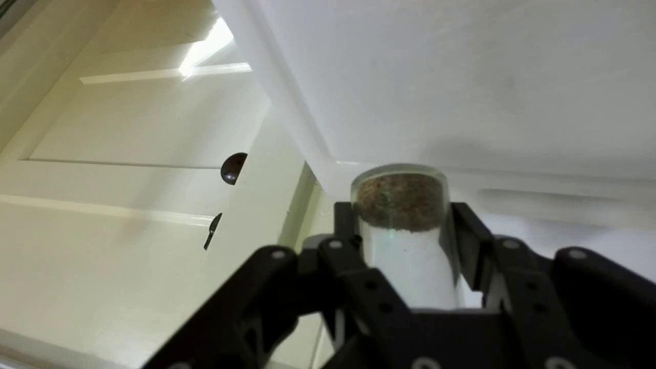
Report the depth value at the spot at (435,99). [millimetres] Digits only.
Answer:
166
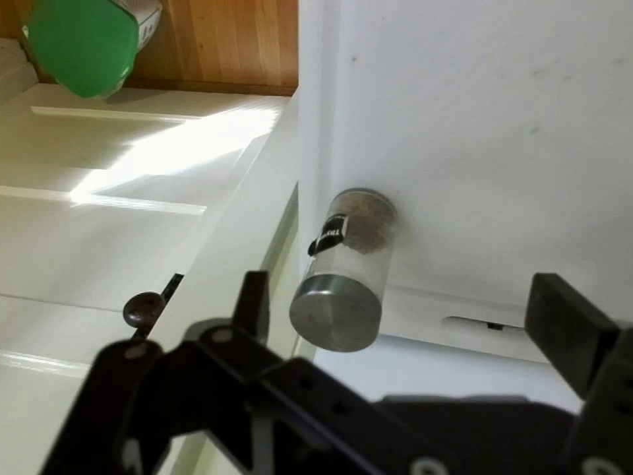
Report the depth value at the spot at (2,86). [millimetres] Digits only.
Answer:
1415
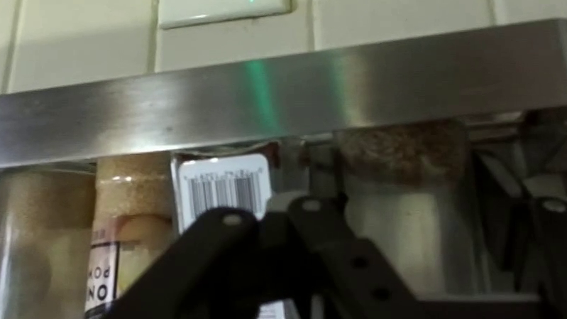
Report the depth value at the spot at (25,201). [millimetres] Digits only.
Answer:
200
